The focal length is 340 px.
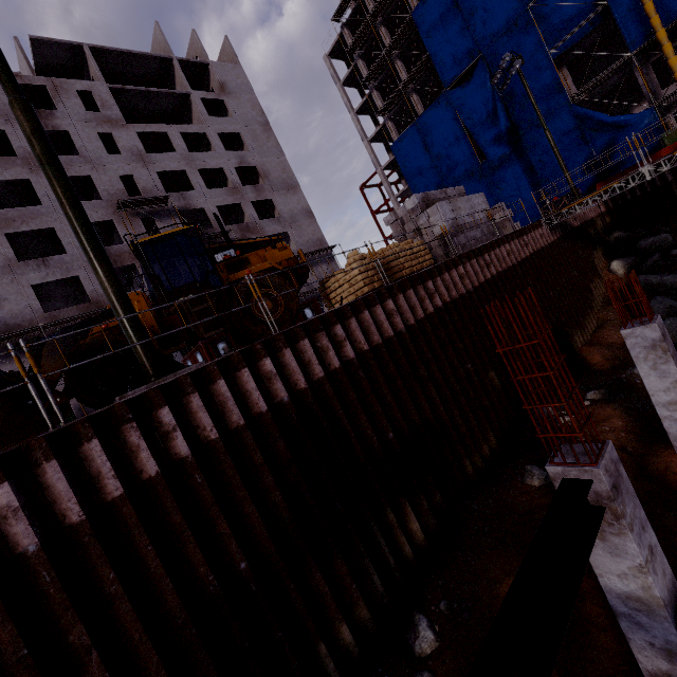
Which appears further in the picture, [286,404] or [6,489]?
[286,404]

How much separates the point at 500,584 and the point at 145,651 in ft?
19.6

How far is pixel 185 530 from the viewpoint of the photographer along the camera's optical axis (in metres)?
5.22

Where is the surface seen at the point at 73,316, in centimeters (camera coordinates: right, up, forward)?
(-1849, 151, 2362)

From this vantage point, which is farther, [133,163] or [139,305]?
[133,163]

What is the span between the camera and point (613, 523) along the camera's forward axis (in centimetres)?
399

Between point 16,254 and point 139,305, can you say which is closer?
point 139,305

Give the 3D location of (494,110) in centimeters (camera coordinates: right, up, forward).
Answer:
(1427, 2084, 3095)

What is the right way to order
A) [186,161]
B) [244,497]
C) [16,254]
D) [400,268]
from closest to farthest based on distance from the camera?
[244,497] → [400,268] → [16,254] → [186,161]

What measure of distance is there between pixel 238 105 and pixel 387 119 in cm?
1733

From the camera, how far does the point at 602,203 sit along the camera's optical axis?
23516mm

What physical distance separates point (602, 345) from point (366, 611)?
51.4 feet

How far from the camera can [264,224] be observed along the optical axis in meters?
36.3

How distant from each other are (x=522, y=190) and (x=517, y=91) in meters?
8.13

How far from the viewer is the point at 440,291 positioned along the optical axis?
35.1ft

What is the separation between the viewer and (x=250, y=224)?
35219 millimetres

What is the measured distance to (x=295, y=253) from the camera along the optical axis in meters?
37.6

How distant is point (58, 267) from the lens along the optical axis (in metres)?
25.0

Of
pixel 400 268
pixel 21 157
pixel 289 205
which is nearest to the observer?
pixel 400 268

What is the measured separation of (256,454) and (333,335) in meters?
3.13

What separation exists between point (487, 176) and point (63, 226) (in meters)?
37.2

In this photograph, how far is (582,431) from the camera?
156 inches

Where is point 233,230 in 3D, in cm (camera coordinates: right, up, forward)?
(-1056, 1088, 3397)
